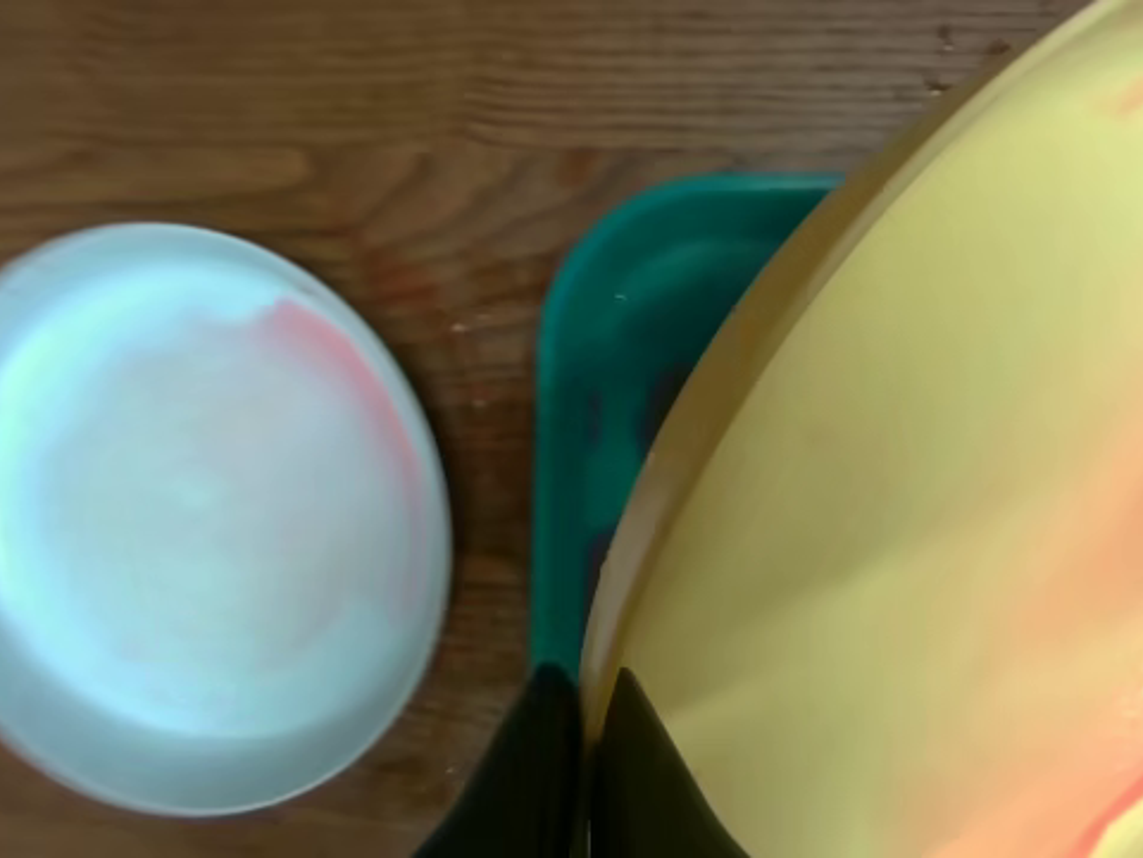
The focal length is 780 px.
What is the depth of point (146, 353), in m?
0.250
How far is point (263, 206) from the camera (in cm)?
24.6
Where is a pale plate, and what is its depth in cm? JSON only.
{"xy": [175, 515], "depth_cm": 25.5}
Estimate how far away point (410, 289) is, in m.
0.241
